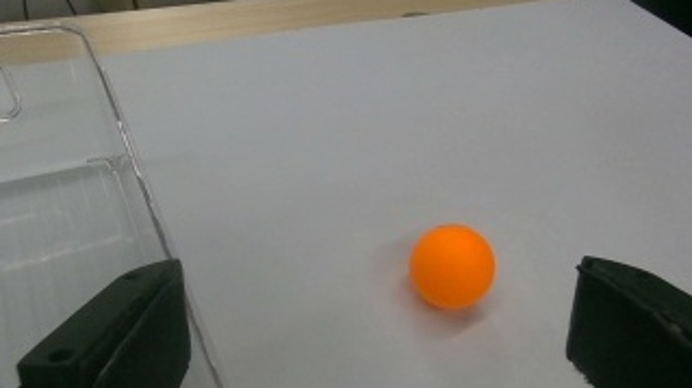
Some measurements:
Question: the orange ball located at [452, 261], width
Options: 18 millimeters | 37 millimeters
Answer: 37 millimeters

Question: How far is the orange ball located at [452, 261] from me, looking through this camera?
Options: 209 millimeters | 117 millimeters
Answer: 209 millimeters

